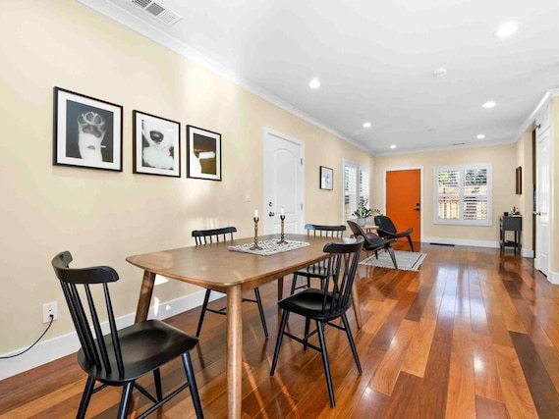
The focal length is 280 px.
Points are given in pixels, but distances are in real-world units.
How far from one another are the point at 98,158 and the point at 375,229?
14.4 feet

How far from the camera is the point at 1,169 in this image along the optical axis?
5.43 feet

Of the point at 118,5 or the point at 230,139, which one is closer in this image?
the point at 118,5

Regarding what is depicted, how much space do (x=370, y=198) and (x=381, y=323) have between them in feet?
18.6

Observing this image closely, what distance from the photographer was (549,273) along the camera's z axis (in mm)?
3616

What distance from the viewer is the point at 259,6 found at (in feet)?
6.78

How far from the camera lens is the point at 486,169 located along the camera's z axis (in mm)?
6488

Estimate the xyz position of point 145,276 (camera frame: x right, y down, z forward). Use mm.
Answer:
(-789, 395, 1648)

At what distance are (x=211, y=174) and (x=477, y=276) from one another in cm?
384

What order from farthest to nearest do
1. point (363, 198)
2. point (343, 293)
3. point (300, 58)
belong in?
point (363, 198)
point (300, 58)
point (343, 293)

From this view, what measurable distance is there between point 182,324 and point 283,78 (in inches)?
111

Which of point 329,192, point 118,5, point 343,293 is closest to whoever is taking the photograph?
point 343,293

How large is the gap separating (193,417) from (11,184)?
5.59ft

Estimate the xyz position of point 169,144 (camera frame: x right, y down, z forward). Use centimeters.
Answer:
(-100, -59, 254)

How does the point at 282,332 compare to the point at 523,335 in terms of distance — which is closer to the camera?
the point at 282,332

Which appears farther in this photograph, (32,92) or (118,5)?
(118,5)

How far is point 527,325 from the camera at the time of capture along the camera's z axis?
2324 mm

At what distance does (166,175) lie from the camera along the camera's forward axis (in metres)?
2.51

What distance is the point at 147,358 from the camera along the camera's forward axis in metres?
1.08

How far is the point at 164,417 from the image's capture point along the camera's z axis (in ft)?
4.46

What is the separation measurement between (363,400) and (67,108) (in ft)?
8.45

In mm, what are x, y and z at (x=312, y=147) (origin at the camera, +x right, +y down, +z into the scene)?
(589, -1085, 4850)

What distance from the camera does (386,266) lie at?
14.6 ft
